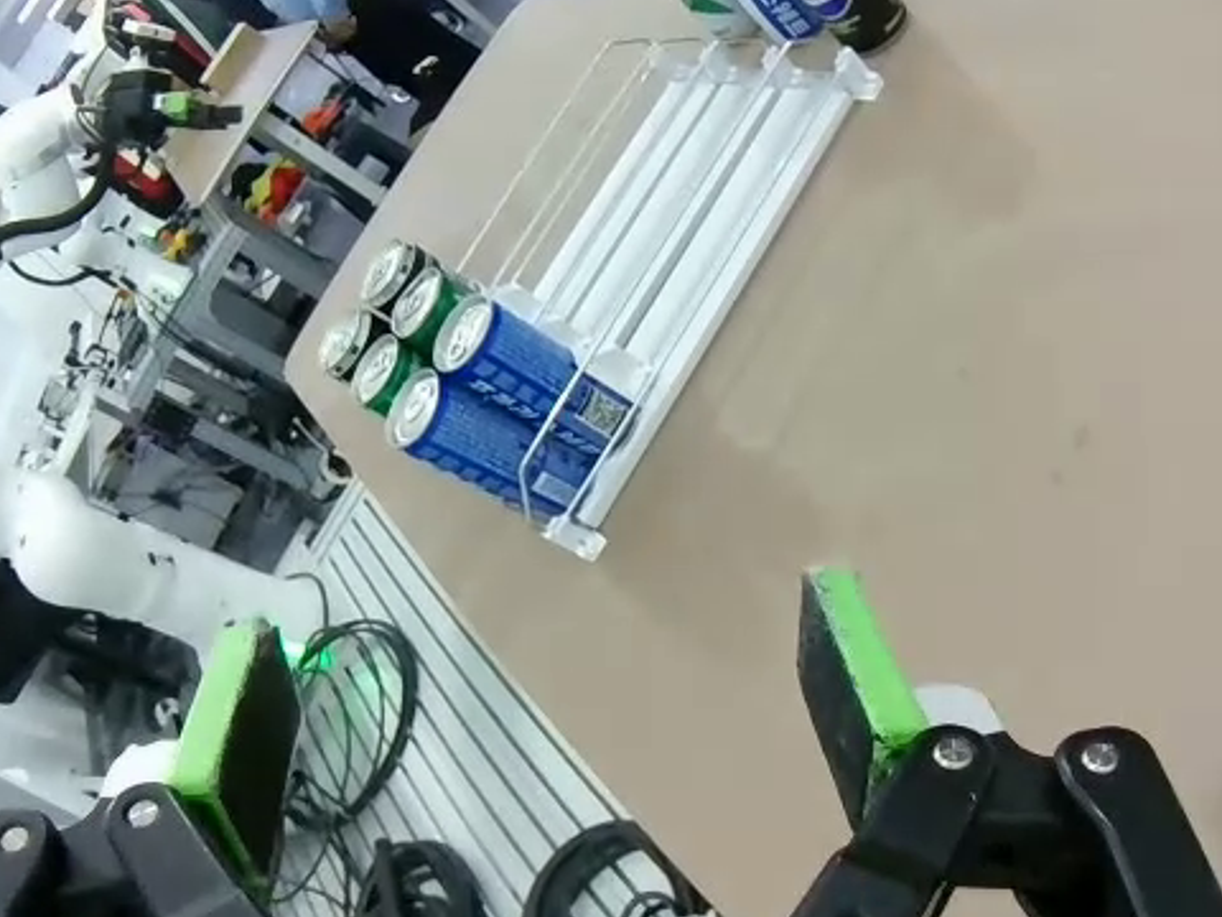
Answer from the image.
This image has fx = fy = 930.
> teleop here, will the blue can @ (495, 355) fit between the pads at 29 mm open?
No
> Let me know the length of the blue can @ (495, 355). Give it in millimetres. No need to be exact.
128 mm
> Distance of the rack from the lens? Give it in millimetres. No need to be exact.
722 mm
